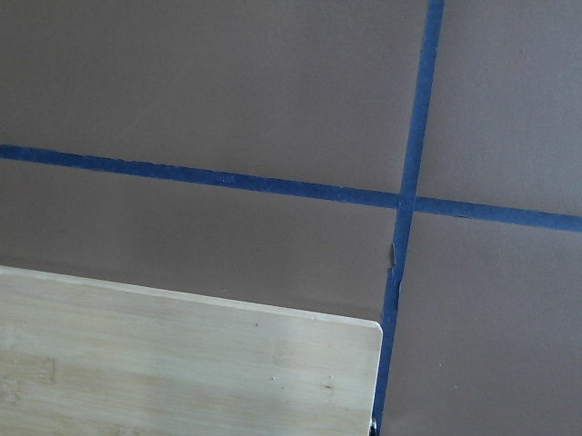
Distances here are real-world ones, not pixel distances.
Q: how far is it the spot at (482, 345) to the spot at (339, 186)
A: approximately 14.3 cm
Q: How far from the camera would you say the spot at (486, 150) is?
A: approximately 27.5 cm
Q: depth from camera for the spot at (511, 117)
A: approximately 27.3 cm
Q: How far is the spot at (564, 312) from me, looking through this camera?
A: approximately 27.7 cm
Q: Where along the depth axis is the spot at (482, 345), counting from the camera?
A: approximately 28.1 cm
